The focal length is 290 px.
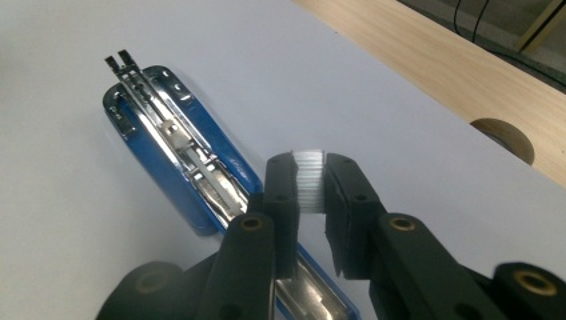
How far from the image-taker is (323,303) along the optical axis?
118 mm

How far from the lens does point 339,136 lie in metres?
0.201

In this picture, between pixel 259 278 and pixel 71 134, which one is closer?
pixel 259 278

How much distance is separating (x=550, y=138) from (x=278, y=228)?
0.254m

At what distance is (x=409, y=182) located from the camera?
0.183 m

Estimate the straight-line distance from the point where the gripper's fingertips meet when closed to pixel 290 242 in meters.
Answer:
0.041

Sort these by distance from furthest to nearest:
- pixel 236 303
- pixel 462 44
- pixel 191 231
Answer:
pixel 462 44, pixel 191 231, pixel 236 303

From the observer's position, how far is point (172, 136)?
0.555ft

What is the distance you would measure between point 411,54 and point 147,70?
0.226 meters

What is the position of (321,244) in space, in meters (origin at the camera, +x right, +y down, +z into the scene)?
(0.022, 0.049, 0.167)

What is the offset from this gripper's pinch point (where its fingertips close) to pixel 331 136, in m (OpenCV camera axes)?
(0.025, -0.022, 0.089)

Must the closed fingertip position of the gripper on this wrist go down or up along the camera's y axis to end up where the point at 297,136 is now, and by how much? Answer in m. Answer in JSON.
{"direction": "up", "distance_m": 0.022}

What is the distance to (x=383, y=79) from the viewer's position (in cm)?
22.3

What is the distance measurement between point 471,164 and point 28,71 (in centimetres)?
34.9

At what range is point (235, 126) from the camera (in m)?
0.208

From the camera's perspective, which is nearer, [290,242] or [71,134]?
[290,242]

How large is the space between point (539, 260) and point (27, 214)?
1.001 feet

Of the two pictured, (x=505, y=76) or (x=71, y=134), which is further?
(x=505, y=76)

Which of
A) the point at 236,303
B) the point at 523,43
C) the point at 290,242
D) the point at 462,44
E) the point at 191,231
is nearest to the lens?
the point at 236,303

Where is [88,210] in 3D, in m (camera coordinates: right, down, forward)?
(-0.122, 0.032, 0.182)

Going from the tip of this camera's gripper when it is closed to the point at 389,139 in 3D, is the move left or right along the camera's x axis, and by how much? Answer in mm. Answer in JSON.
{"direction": "right", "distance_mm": 64}

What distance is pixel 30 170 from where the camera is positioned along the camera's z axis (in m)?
0.197

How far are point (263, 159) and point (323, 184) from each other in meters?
0.104

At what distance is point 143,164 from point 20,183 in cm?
8.7

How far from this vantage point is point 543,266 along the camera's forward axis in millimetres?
157

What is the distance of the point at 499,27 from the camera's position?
117.6cm

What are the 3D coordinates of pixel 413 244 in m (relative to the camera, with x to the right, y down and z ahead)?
(0.027, 0.018, 0.060)
